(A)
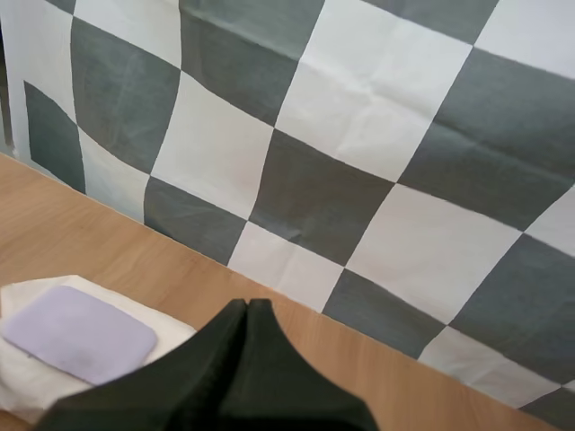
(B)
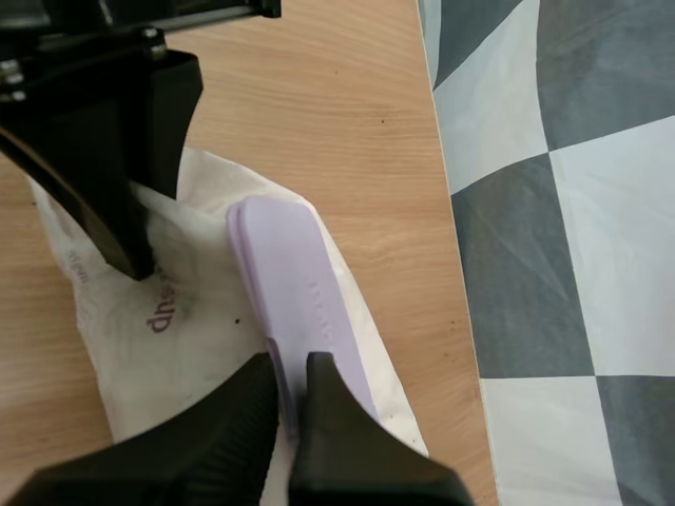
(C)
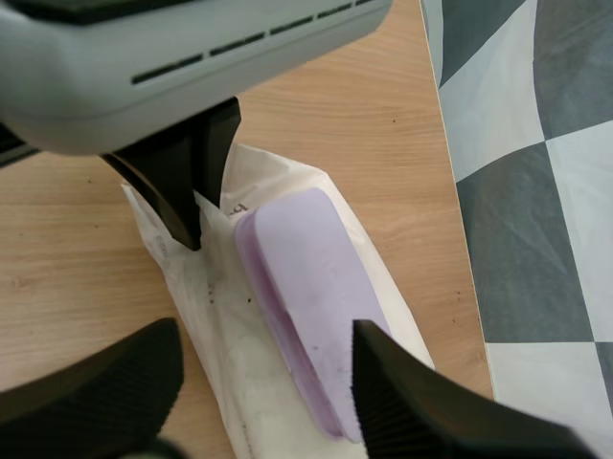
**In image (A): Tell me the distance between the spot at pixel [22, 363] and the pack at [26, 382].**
The actual distance between the spot at pixel [22, 363] and the pack at [26, 382] is close to 1.5 cm.

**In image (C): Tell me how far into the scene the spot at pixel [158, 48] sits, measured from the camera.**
Along the camera's viewing axis, the spot at pixel [158, 48] is 6.1 cm out.

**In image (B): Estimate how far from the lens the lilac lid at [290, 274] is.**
The camera sees the lilac lid at [290, 274] at a depth of 13.6 cm.

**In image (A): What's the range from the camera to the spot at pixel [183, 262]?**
Along the camera's viewing axis, the spot at pixel [183, 262] is 50.1 cm out.

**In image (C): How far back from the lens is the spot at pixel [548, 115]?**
From the lens, the spot at pixel [548, 115] is about 28.8 cm away.

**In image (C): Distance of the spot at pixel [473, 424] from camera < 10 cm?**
Yes.

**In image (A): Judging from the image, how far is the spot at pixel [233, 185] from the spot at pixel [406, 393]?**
The Euclidean distance from the spot at pixel [233, 185] to the spot at pixel [406, 393] measures 36.3 cm.

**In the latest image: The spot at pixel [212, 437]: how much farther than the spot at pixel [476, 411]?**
The range offset of the spot at pixel [212, 437] beyond the spot at pixel [476, 411] is 15.3 cm.

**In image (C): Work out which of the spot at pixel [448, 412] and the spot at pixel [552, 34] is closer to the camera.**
Of the spot at pixel [448, 412] and the spot at pixel [552, 34], the shallower in depth is the spot at pixel [448, 412].

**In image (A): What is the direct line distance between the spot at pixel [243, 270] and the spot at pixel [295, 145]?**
The direct distance between the spot at pixel [243, 270] and the spot at pixel [295, 145] works out to 20.8 cm.

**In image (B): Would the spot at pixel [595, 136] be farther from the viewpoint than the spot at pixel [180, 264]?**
Yes.

